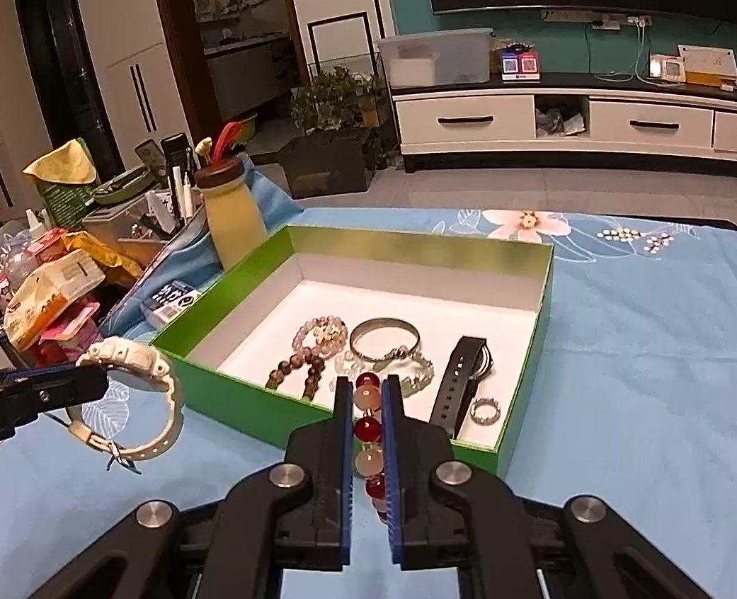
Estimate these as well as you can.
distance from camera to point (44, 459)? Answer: About 0.314 m.
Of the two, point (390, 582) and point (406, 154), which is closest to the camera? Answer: Point (390, 582).
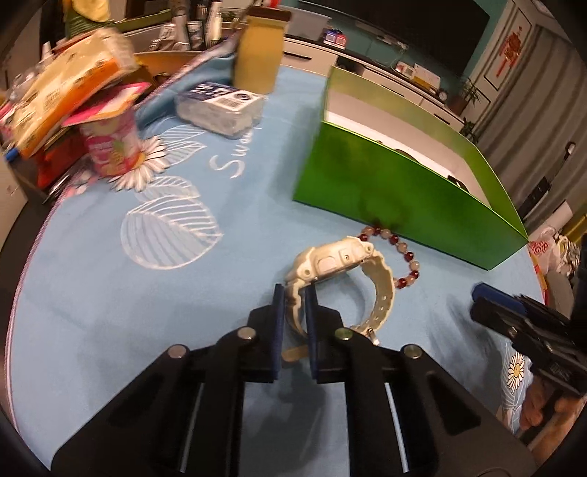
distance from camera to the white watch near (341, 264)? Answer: About 0.112 m.
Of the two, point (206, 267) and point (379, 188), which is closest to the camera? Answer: Point (206, 267).
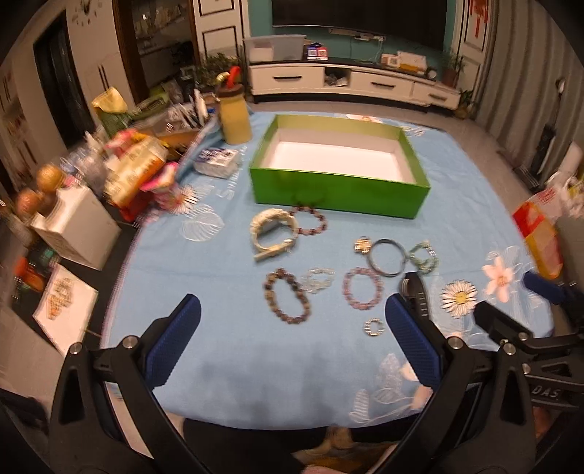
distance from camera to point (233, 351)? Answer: About 0.228 m.
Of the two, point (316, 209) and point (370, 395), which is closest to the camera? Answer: Point (370, 395).
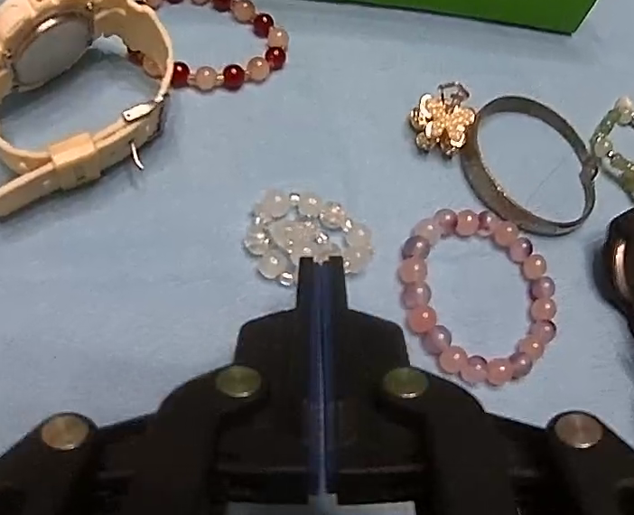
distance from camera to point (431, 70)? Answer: About 0.208 m.
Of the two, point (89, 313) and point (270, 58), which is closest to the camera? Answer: Point (89, 313).
